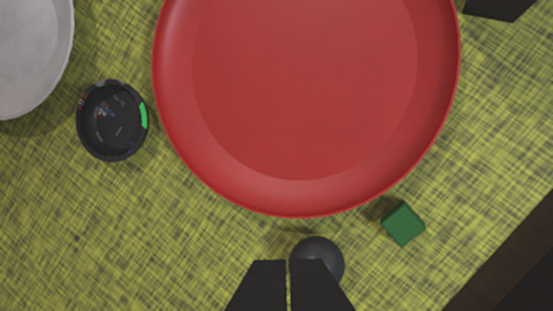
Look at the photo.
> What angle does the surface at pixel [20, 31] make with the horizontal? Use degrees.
0 deg.
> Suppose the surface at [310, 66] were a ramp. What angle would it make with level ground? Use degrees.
0 deg.
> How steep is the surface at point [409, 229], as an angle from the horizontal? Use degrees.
0 deg.
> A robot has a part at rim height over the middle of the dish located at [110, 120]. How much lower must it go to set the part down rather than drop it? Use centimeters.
1.3 cm.
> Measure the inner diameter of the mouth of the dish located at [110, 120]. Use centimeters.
5.9 cm.
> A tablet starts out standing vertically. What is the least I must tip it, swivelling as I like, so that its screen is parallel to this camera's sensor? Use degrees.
74 deg.
